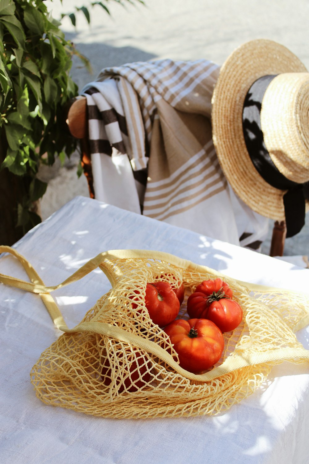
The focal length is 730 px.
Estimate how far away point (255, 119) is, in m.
1.643
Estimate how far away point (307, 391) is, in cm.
109.4
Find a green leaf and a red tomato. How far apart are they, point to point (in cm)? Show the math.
Green leaf: at (35, 88), depth ≈ 138.3 cm
Red tomato: at (196, 343), depth ≈ 108.4 cm
Gap in the image plane ≈ 52.2 cm
Depth gap = 138.3 − 108.4 = 29.9 cm
Straight-line distance = √(gap in the image plane² + depth gap²) = √(52.2² + 29.9²) = 60.2 cm
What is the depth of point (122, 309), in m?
1.098
